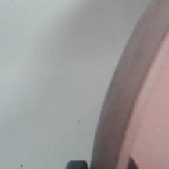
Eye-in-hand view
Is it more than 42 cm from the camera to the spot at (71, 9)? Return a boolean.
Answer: False
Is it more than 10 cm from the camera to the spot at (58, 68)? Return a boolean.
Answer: True
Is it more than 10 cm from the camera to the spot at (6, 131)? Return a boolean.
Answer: True
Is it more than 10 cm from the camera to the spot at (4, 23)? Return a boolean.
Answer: True
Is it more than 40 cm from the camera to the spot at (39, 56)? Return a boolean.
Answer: False
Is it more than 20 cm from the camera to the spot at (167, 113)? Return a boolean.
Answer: False
